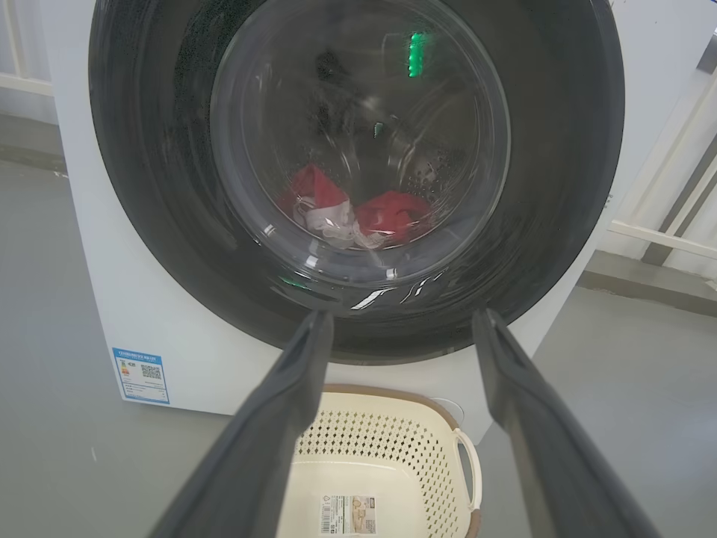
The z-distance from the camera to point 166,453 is fifty-two centimetres.
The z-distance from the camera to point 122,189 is thirty-seven centimetres.
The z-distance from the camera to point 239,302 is forty-four centimetres.
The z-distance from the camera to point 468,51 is thirty-five centimetres.
